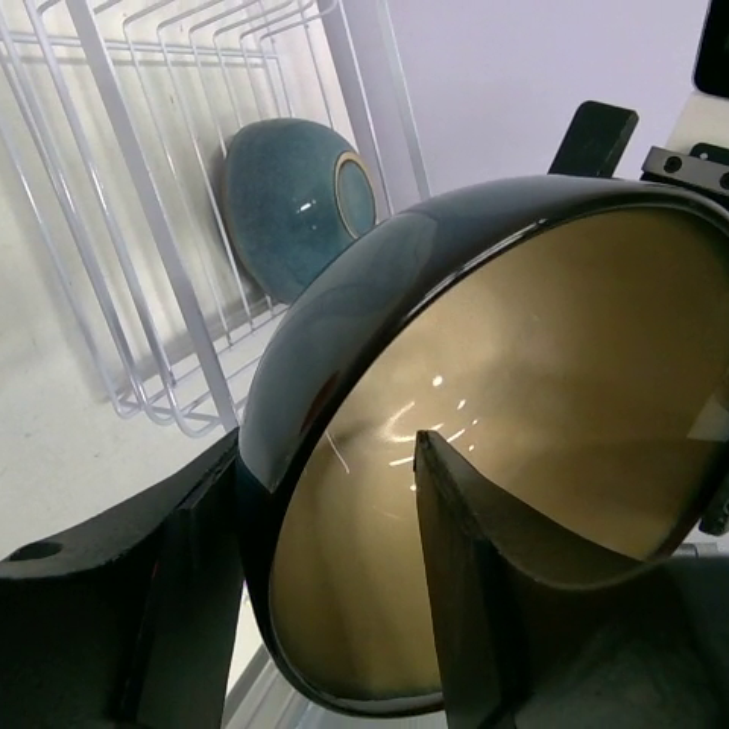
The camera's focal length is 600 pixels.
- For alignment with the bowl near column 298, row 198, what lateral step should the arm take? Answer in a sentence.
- Lining my fingers up with the bowl near column 298, row 198 takes a sideways move of 1.5 inches to the left.
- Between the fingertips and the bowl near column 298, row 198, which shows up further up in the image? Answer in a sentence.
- In the image, the bowl near column 298, row 198 appears further up.
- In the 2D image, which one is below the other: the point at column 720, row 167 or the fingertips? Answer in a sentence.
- In the 2D image, the fingertips are below the point at column 720, row 167.
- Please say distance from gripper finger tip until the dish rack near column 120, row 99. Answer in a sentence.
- The straight-line distance between the gripper tips and the dish rack near column 120, row 99 is 6.5 inches.
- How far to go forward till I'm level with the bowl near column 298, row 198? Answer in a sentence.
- The fingertips would come level with the bowl near column 298, row 198 after a forward move of 10.3 inches.
